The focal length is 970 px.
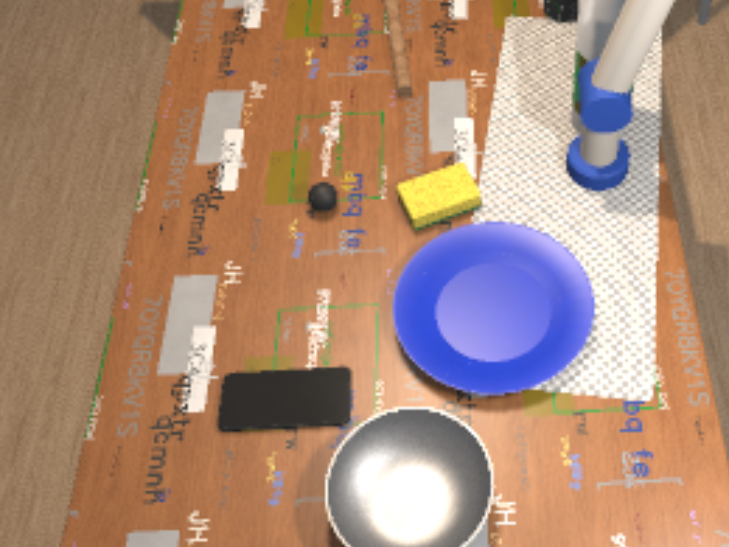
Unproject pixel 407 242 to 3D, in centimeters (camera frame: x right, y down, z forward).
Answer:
(6.2, -4.3, 135.3)

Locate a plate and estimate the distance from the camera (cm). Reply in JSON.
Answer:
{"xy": [492, 307], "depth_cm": 127.2}

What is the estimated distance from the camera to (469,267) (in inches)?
51.62

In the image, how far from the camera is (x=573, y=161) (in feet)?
4.44

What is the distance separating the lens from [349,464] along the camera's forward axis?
1.16 metres

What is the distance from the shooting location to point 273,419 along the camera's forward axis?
1219 millimetres

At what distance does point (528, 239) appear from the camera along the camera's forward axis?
1.31 m

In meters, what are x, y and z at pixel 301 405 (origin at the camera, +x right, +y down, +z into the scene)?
(-0.074, 0.160, 1.225)

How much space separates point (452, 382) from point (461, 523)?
170mm

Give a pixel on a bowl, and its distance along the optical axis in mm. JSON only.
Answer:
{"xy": [410, 489], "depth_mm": 1150}

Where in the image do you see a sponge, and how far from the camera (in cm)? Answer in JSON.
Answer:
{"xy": [438, 194], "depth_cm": 135.4}

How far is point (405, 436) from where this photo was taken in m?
1.17

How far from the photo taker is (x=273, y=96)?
1543mm

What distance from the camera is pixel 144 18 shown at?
2684 mm
